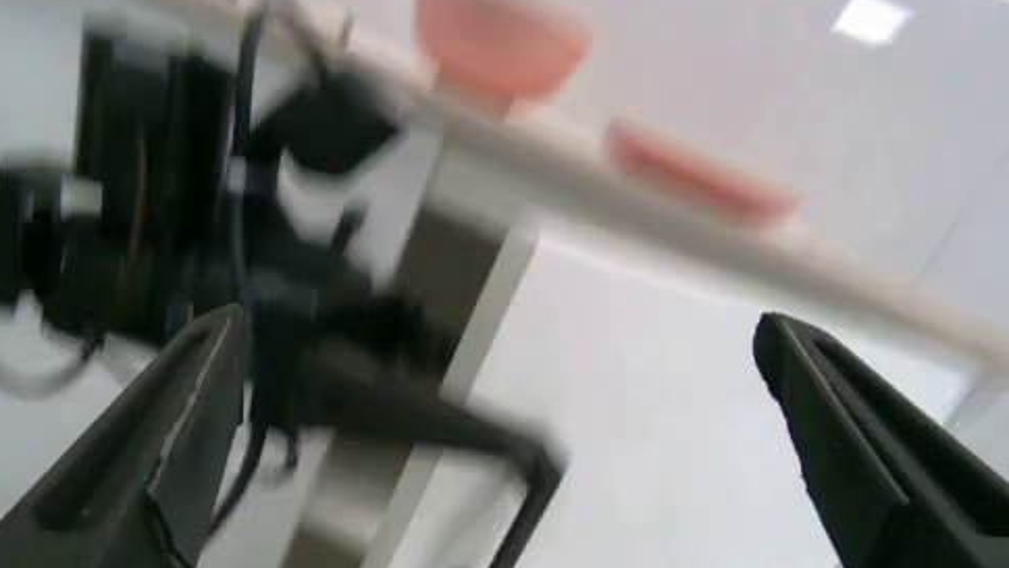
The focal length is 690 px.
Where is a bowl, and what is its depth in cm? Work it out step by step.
Pixel: (504, 42)
Edges: (417, 8), (567, 76)
Size in the image = √((567 − 417)² + (76 − 8)²) = 165 px
True size ≈ 12.5 cm
Distance from the camera = focal length × true size / size in the image = 690 × 12.5 / 165 = 52.3 cm
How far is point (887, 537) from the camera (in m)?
0.087
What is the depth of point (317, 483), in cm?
58.9
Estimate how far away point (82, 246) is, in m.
0.260
